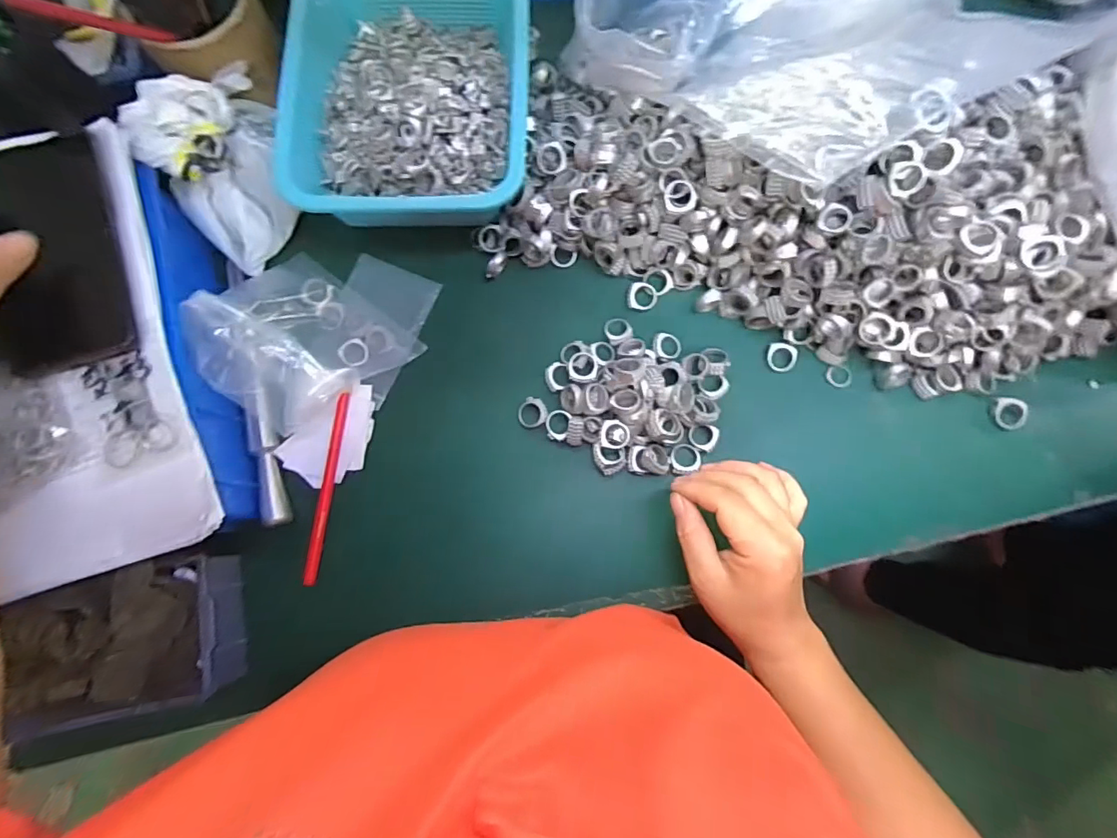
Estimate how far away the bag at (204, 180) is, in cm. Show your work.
Edges: (138, 82), (284, 246)
True span across the line of sight: about 17.7 cm
Span in the image = sqrt((284 - 138)^2 + (246 - 82)^2) = 220 px
Focal length: about 490 px
Distance from the camera = focal length * true span / span in the image = 490 * 17.7 / 220 = 39.4 cm
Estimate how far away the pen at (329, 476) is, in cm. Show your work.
Edges: (345, 391), (308, 586)
True span across the line of sight: about 15.9 cm
Span in the image = sqrt((345 - 308)^2 + (586 - 391)^2) = 198 px
Distance from the camera = focal length * true span / span in the image = 490 * 15.9 / 198 = 39.3 cm
